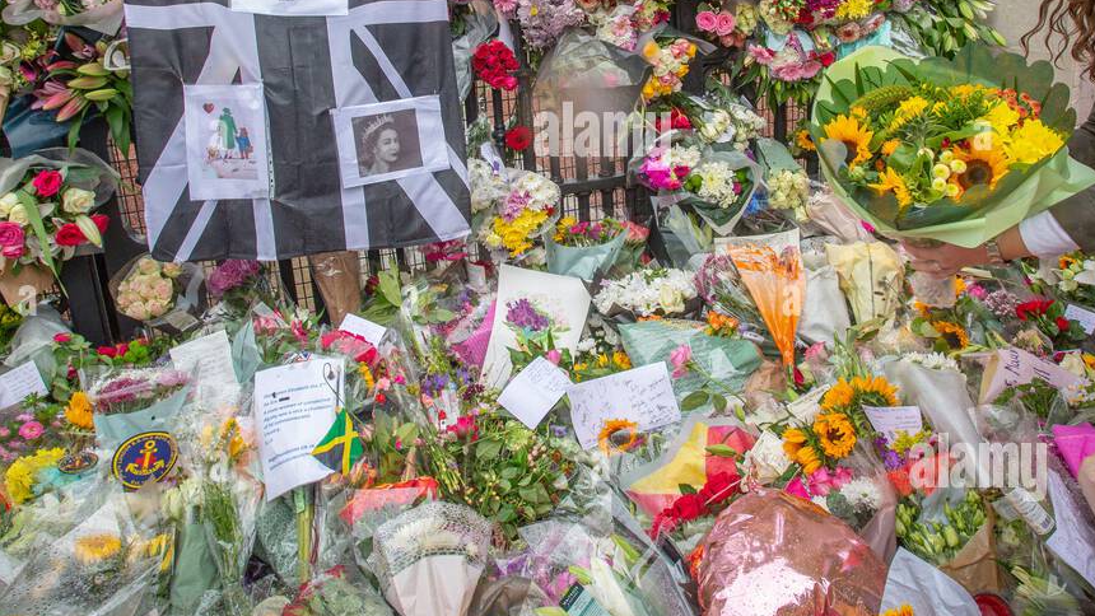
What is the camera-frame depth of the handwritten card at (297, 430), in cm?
229.1
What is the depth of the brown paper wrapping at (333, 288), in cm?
309.0
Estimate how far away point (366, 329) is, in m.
2.750
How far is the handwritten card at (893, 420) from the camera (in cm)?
225.8
